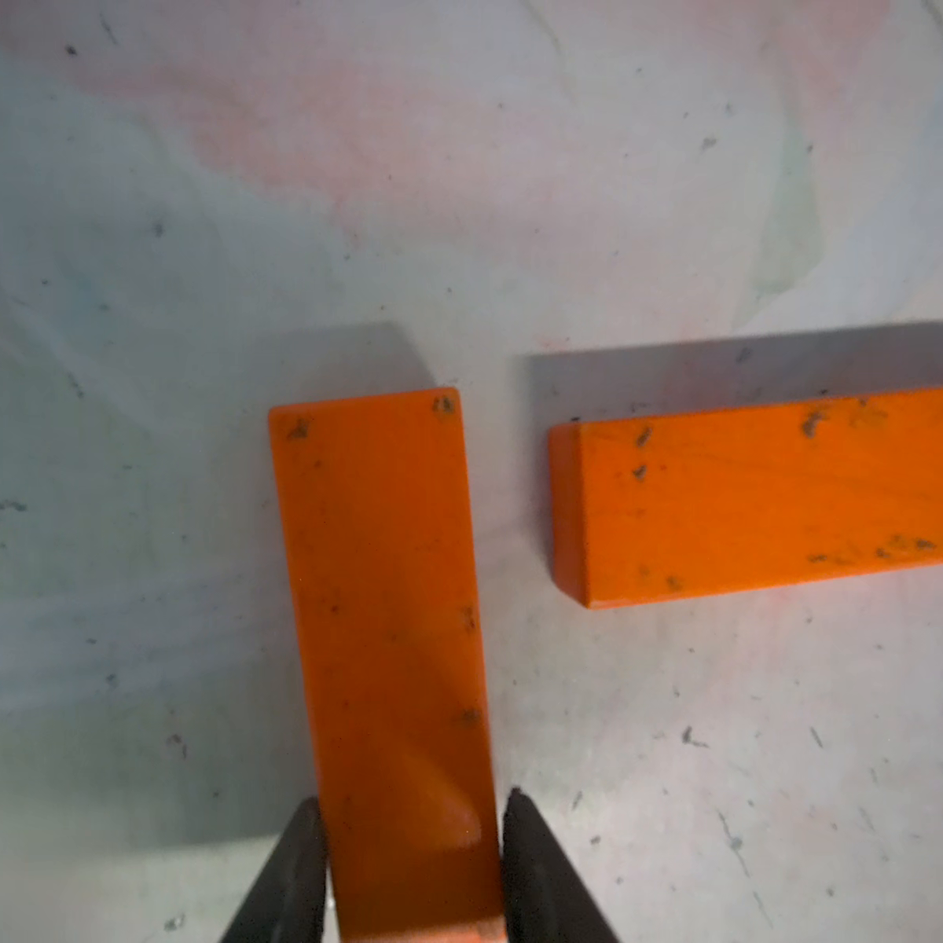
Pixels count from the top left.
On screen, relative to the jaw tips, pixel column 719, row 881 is lower.
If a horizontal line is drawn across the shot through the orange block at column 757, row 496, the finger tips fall below it.
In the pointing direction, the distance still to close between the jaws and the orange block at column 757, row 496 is 1.4 cm.
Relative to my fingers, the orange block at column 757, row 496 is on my right.
